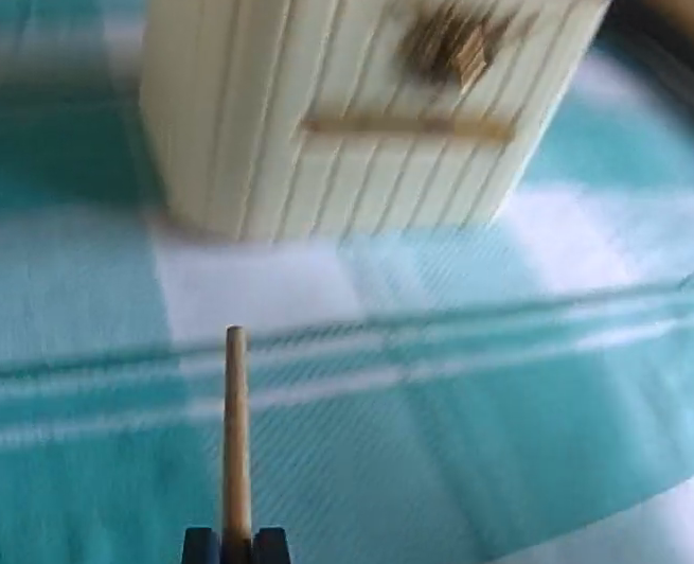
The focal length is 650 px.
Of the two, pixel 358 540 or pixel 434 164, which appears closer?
pixel 358 540

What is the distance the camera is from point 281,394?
217mm

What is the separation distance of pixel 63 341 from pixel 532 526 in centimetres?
17.4

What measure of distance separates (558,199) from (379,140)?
15.8cm

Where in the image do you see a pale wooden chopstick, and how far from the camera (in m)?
[236,422], 0.141 m

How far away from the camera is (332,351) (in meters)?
0.236

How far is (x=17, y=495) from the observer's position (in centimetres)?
16.6

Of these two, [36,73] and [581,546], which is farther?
[36,73]

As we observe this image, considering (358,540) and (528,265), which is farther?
(528,265)

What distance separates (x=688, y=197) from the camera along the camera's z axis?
0.421 meters

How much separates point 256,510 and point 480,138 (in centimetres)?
16.7

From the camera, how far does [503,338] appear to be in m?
0.267

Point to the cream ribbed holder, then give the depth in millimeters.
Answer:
[362,94], 220 millimeters

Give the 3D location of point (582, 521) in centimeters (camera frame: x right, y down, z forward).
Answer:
(8.9, 8.3, 21.8)

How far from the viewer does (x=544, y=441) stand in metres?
0.237

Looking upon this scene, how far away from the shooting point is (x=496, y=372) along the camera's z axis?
253 millimetres

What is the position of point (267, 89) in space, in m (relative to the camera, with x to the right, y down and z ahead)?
(-0.024, -0.063, 0.206)

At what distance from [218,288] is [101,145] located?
100 mm

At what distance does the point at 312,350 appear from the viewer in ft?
0.768
